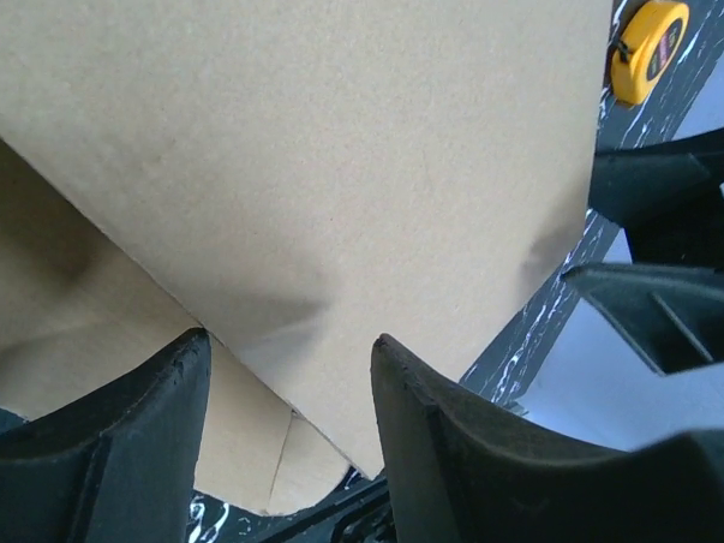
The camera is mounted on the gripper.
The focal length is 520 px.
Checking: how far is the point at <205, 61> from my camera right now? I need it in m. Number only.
0.096
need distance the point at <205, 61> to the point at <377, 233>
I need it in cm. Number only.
7.9
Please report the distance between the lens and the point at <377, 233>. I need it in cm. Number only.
16.2
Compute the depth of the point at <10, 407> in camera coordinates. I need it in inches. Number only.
6.0
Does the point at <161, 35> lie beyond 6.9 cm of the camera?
Yes.
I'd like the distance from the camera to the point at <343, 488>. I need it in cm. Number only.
41.7
